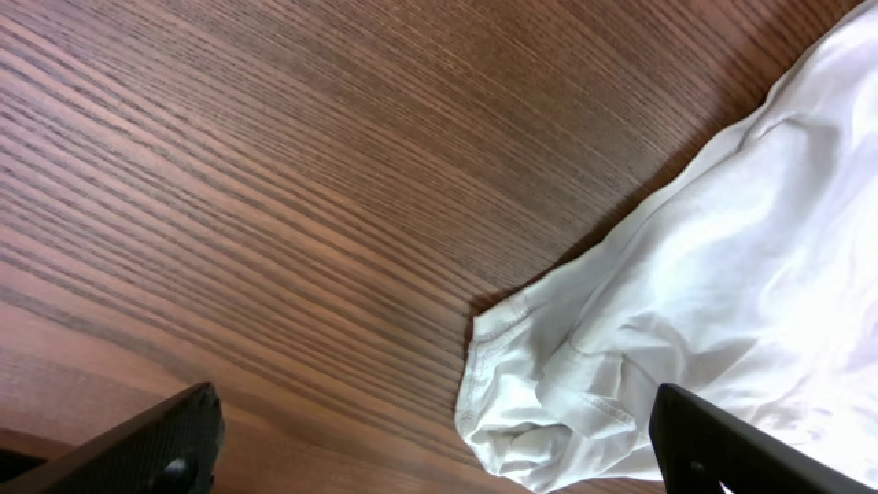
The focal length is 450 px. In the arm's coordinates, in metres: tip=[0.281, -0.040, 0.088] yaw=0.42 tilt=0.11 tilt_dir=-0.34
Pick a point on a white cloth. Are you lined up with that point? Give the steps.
White cloth: at (715, 302)
Where the gripper would land: (419, 206)
Gap right in the picture ≈ 0.143 m
Gap up in the picture ≈ -0.053 m
Picture right, in the arm's axes = (cos(yaw), sin(yaw)) = (cos(0.42), sin(0.42)) = (0.913, 0.408)
Picture up, in the arm's axes = (-sin(yaw), cos(yaw)) = (-0.408, 0.913)
Move = gap right · picture right + gap up · picture up = 0.143 · (0.913, 0.408) + (-0.053) · (-0.408, 0.913) = (0.152, 0.010) m
Goal = tip + move = (0.281, -0.040) + (0.152, 0.010) = (0.433, -0.030) m
Distance to move = √(0.152² + 0.010²) = 0.152 m
Lined up (within 0.02 m)? 0.152 ≥ 0.02, so no
